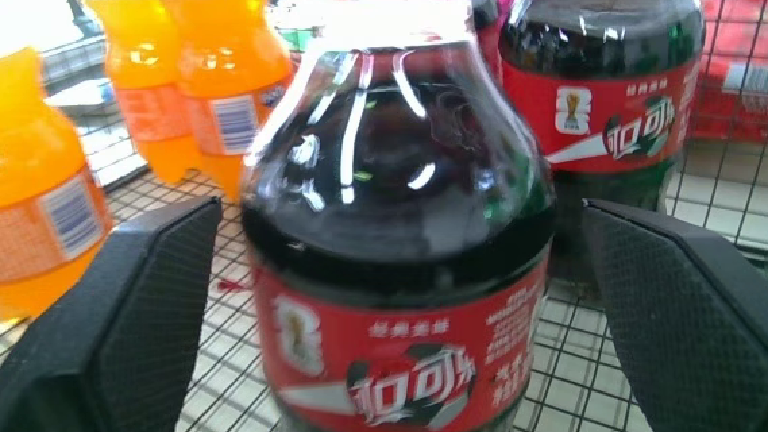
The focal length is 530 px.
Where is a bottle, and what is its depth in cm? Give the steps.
Location: (400, 397)
Endpoints: (244, 187), (551, 187)
Span in the image = 551 - 244 = 307 px
Real span ≈ 5.6 cm
Depth = focal length × real span / span in the image = 530 × 5.6 / 307 = 9.7 cm
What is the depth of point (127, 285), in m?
0.065
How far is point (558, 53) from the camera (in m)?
0.173
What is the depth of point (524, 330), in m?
0.100
